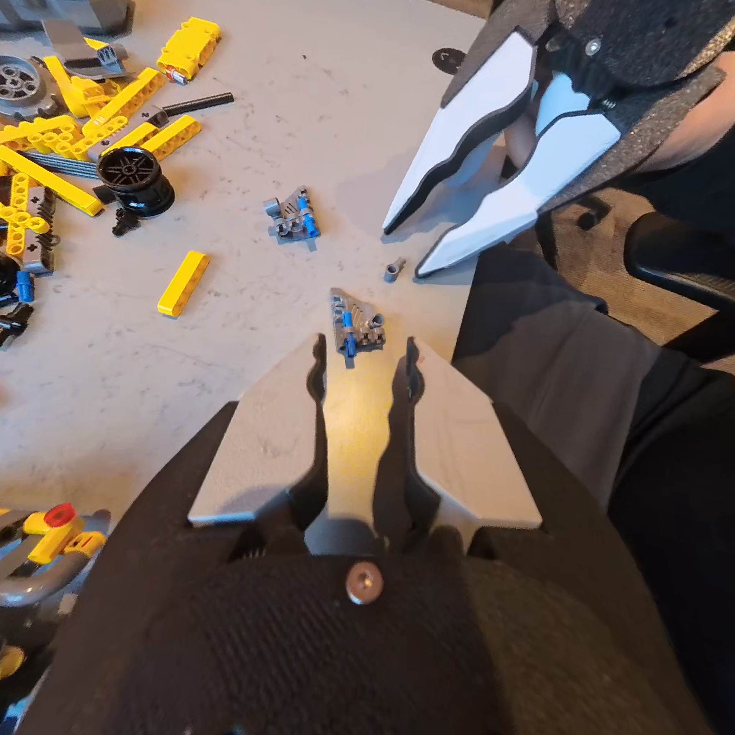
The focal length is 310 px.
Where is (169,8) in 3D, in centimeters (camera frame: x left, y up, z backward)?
(15.7, 28.4, -24.4)

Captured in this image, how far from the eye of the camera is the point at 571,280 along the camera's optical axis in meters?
1.048

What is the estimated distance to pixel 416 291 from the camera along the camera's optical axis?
18.4 centimetres

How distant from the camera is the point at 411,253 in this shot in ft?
0.630

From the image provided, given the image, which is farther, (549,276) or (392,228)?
(549,276)

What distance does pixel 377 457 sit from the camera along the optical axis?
5.95 inches

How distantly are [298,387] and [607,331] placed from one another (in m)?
0.305

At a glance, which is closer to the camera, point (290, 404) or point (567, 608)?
point (567, 608)

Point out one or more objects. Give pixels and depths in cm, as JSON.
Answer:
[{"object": "grey wedge plate", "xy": [356, 320], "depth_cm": 17.2}, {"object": "table", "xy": [278, 99], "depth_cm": 22.4}]

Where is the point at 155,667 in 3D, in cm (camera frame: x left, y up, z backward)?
(2.8, -4.0, -4.1)

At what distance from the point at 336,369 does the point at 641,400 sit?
0.261 metres

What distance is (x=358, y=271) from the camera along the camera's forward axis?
184mm

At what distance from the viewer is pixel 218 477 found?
0.071 metres

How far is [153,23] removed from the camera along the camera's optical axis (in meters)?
0.236

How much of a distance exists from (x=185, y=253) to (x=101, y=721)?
0.624 ft

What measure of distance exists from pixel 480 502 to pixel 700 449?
248 mm

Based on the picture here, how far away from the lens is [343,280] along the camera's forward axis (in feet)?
0.595

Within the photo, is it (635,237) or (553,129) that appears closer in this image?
(553,129)
